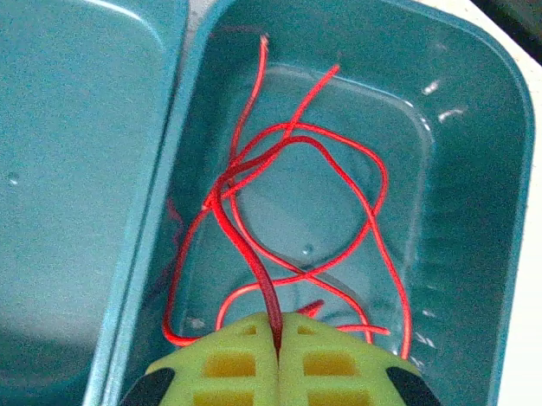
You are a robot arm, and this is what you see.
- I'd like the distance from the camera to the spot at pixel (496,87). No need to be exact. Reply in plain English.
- The range from the camera to the spot at pixel (496,87) is 168 mm.
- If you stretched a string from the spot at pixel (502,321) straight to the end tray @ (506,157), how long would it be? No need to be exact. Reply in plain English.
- Straight-line distance, the spot at pixel (502,321) to the end tray @ (506,157): 79 mm.
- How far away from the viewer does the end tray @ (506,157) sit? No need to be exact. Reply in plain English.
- The camera is separated from the end tray @ (506,157) by 167 mm.
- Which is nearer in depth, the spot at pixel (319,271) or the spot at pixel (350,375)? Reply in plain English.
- Of the spot at pixel (319,271) and the spot at pixel (350,375), nearest the camera position is the spot at pixel (350,375).
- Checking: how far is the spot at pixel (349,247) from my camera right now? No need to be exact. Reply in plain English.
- The distance from the camera to the spot at pixel (349,247) comes out to 206 mm.
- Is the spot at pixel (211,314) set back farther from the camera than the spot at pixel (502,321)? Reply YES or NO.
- YES
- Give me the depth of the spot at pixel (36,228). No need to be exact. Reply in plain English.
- The spot at pixel (36,228) lies at roughly 180 mm from the camera.
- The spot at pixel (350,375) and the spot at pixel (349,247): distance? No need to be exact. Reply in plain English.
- Straight-line distance, the spot at pixel (350,375) to the spot at pixel (349,247): 142 mm.
